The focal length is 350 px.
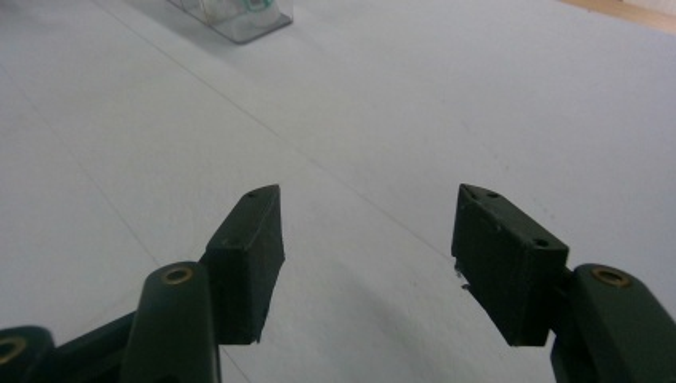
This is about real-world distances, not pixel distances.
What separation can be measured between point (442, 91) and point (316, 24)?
12.8cm

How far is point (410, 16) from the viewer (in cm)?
29.9

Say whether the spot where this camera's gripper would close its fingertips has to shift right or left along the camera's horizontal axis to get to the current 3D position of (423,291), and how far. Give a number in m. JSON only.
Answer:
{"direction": "right", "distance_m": 0.028}

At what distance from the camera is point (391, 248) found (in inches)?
6.32

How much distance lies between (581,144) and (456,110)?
0.074 meters

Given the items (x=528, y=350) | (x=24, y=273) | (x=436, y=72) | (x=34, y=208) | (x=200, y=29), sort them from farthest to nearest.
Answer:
(x=200, y=29) → (x=436, y=72) → (x=34, y=208) → (x=24, y=273) → (x=528, y=350)

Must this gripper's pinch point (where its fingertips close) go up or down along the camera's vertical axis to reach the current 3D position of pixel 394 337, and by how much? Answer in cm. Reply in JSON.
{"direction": "down", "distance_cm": 5.1}

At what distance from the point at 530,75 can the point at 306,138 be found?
16.8 cm

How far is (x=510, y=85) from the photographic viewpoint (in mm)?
238

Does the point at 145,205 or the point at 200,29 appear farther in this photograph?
the point at 200,29

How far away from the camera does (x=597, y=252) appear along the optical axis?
0.159 metres

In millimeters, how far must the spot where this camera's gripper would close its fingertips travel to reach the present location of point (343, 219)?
59

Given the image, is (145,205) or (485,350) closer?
(485,350)

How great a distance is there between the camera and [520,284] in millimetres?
72

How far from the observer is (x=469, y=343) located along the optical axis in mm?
135

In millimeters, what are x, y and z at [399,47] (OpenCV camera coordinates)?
(48, -111, 268)

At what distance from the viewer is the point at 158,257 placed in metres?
0.158

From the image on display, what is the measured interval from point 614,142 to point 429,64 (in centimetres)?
12.6

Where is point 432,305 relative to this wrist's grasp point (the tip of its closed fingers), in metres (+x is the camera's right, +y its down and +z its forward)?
(0.031, 0.041, 0.032)

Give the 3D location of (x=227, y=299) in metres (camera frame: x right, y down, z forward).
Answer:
(-0.023, 0.023, 0.073)

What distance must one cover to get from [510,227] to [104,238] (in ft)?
0.571

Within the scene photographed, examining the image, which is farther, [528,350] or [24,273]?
[24,273]

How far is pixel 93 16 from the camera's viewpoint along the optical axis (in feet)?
0.988

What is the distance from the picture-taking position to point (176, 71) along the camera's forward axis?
0.251m

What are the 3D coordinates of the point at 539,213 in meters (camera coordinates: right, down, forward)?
(0.101, 0.011, 0.173)

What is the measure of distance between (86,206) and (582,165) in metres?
0.267

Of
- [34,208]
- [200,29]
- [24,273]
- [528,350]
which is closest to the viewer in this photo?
[528,350]
